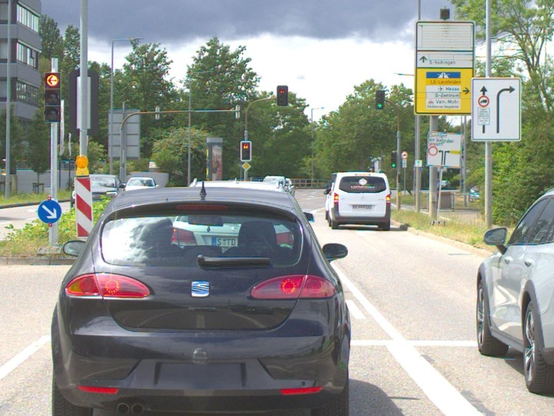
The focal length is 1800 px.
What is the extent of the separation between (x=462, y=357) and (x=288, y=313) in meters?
6.13

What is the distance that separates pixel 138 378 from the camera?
31.5 feet

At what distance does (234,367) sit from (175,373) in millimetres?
359

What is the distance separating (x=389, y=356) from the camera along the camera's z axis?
1563cm

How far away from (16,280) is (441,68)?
42816 mm

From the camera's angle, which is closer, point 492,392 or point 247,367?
point 247,367

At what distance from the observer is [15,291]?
932 inches

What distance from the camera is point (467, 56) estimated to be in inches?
2640

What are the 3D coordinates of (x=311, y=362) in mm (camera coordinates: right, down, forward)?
(188, 826, 9675)

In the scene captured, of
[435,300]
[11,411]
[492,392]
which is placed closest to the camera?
[11,411]

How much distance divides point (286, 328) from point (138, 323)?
0.80 meters

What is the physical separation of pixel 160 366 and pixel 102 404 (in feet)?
1.40

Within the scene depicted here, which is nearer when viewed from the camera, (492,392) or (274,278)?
(274,278)

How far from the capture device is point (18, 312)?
19815mm

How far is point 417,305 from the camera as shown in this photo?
2218 centimetres

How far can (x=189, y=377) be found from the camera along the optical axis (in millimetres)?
9633

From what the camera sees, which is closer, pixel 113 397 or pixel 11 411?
pixel 113 397

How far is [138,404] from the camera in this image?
31.8 feet

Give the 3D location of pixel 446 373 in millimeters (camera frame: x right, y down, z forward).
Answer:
(1343, 1307, 14314)

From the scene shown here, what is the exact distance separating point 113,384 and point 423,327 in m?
9.37

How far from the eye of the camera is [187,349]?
382 inches

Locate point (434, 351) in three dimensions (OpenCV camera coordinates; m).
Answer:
(1.42, 1.28, 16.21)

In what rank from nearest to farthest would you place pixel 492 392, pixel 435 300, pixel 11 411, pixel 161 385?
1. pixel 161 385
2. pixel 11 411
3. pixel 492 392
4. pixel 435 300
